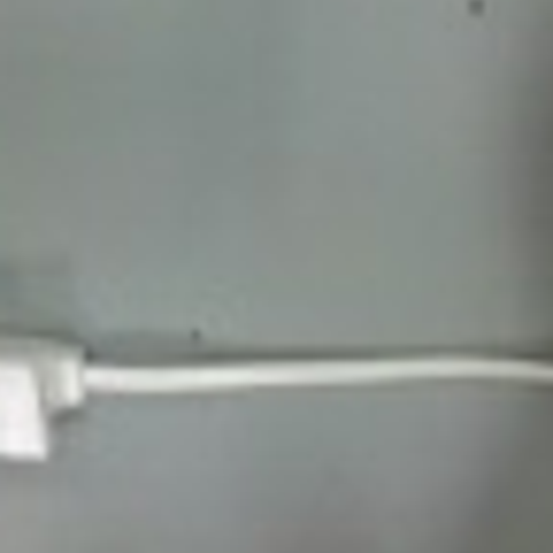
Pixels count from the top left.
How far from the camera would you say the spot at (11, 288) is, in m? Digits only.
0.338

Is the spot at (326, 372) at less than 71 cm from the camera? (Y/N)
Y

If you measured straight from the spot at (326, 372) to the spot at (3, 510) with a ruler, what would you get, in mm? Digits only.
114

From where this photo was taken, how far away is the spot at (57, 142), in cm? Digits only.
32.2

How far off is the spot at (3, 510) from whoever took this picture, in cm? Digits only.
36.9

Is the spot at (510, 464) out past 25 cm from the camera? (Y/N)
Y

